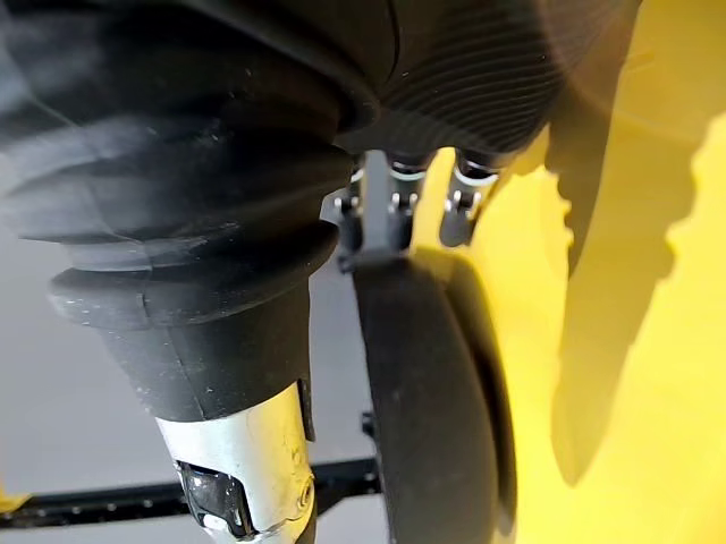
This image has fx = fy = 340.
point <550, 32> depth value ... 6.5 cm.
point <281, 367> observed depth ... 7.9 cm.
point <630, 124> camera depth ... 10.1 cm.
